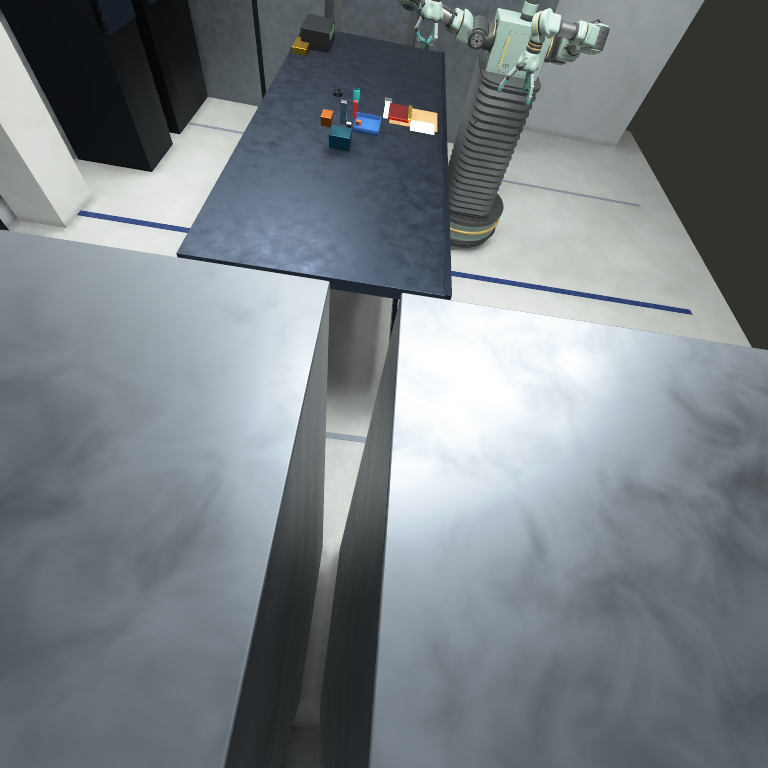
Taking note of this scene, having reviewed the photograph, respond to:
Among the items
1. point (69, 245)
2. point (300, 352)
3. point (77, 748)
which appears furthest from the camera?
point (69, 245)

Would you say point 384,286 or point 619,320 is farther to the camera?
point 619,320

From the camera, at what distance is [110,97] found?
235.1 centimetres

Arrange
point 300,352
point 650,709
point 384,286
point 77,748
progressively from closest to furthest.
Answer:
1. point 77,748
2. point 650,709
3. point 300,352
4. point 384,286

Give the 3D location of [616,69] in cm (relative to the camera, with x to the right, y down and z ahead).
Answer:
(209.0, -282.8, 346.9)

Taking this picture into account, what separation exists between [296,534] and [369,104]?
2221 mm

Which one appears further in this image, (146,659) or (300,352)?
(300,352)

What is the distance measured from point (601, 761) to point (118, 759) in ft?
0.810

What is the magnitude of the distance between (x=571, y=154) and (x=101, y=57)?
12.491 ft

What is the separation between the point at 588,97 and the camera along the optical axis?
12.007ft

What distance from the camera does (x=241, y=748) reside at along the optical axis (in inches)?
9.04

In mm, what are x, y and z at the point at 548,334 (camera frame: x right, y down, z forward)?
(160, -48, 375)

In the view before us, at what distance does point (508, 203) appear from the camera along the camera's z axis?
3154 millimetres

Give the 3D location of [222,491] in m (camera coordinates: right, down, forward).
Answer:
(-0.107, 0.071, 0.256)

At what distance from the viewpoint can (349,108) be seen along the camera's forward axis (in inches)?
75.03

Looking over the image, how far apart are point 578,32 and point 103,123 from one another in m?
2.759

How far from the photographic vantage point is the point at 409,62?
232.4 cm

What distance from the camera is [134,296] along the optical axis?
0.331 m

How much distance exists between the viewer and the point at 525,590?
0.249m

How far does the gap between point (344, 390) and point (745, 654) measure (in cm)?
180.9

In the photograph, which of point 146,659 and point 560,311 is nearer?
point 146,659

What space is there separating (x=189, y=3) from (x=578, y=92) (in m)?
3.372

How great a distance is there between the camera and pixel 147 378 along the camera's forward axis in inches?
11.49
